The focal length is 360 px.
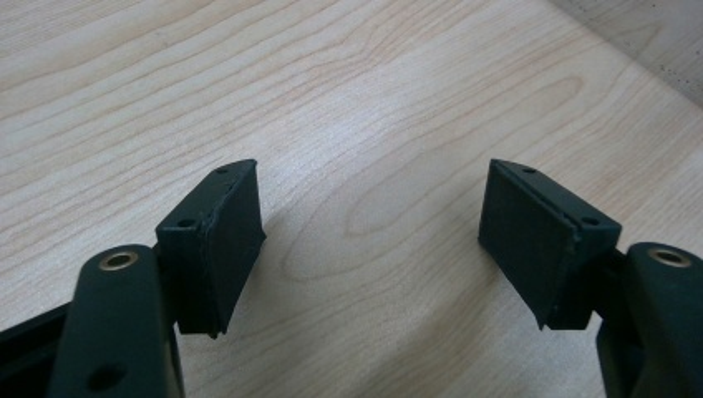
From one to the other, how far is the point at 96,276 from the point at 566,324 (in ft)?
0.295

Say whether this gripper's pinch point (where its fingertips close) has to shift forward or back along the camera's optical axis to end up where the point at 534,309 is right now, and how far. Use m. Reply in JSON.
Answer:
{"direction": "back", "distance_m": 0.031}

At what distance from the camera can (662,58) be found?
0.137 m

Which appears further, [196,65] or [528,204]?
[196,65]

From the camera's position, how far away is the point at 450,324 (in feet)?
0.312

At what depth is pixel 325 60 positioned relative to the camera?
134 millimetres

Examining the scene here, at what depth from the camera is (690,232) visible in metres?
0.107

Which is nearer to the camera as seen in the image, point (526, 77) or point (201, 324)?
point (201, 324)

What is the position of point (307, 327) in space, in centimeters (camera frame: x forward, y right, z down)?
(9.4, -1.2, 3.4)

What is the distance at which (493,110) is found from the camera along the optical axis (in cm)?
12.5

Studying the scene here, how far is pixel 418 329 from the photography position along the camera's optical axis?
94mm

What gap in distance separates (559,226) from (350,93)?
0.272 feet

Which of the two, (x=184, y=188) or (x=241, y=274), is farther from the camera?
(x=184, y=188)

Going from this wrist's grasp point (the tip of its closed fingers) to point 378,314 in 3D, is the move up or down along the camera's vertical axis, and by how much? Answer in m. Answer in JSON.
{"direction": "down", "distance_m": 0.035}

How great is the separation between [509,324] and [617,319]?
0.034m

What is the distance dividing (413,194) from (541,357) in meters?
0.055

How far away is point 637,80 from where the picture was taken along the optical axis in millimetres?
132

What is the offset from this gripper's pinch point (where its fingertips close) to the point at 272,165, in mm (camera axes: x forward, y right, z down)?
(7, -30, -6)

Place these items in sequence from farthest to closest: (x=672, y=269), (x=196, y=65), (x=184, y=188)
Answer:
(x=196, y=65)
(x=184, y=188)
(x=672, y=269)

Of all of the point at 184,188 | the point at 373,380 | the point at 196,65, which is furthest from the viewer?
the point at 196,65

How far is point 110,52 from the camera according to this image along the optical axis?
0.440 ft

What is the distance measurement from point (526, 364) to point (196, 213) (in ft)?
0.286

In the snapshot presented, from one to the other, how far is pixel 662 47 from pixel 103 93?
210 millimetres

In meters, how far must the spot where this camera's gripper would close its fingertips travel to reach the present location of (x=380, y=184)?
0.006

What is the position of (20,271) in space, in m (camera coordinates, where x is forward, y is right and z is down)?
(0.099, -0.092, 0.020)

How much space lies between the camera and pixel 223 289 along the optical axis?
0.235 ft

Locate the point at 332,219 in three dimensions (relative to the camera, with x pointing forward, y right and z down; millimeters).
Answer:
(107, -6, 6)
